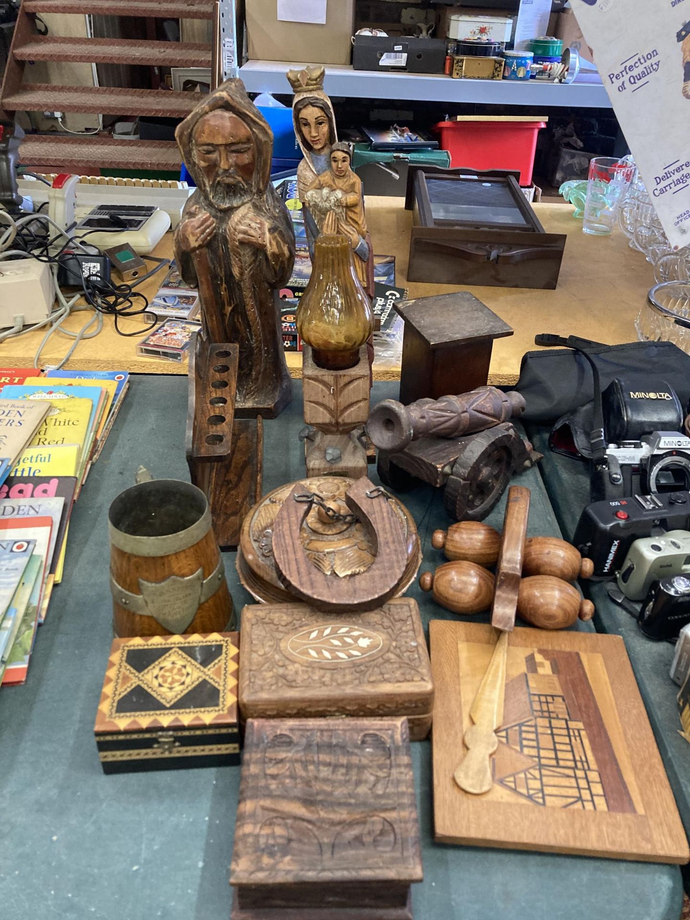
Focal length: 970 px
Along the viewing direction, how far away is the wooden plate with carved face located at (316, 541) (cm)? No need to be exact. 94 centimeters
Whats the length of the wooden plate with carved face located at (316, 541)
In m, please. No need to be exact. 0.17 meters
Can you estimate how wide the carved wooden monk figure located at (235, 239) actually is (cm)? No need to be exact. 14 centimeters
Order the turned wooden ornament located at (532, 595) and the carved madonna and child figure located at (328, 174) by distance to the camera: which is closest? the turned wooden ornament
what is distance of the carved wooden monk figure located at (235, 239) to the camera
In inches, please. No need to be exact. 44 inches
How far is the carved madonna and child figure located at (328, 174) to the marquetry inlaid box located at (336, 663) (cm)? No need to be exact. 58 centimeters
